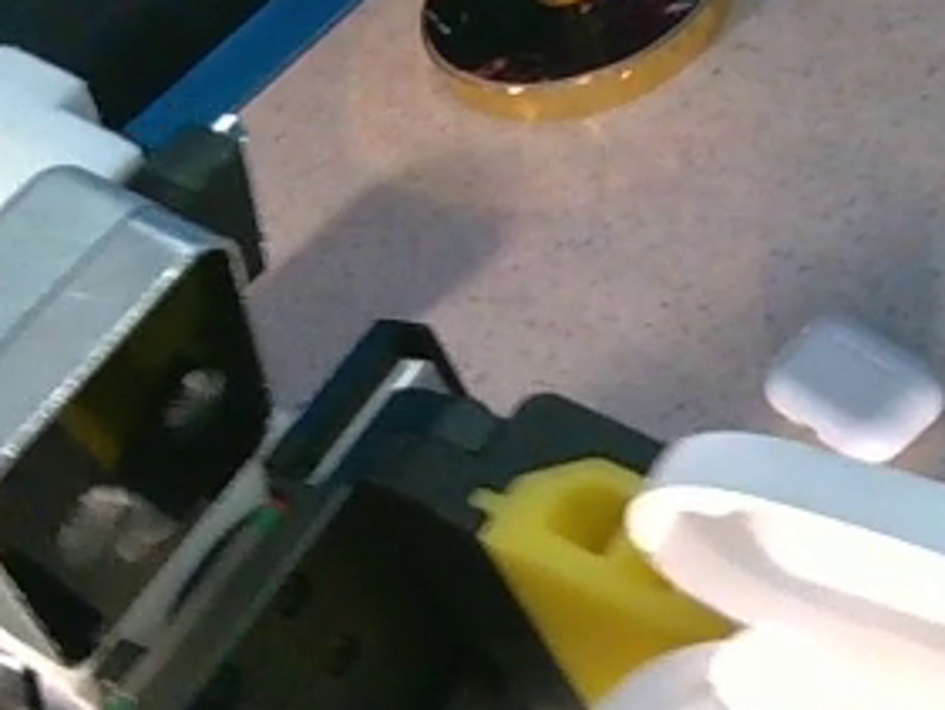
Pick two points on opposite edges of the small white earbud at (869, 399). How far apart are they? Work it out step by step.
True size ≈ 5.7 cm
Endpoints: (787, 347), (923, 433)
Size in pixels = √((923 - 787)² + (433 - 347)²) = 161 px
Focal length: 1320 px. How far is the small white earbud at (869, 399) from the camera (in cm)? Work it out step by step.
Depth = focal length × true size / size in pixels = 1320 × 5.7 / 161 = 46.7 cm
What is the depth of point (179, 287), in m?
0.137
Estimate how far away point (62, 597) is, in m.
0.143
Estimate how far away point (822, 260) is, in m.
0.522
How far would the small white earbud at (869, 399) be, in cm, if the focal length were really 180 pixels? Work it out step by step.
Depth = focal length × true size / size in pixels = 180 × 5.7 / 161 = 6.4 cm
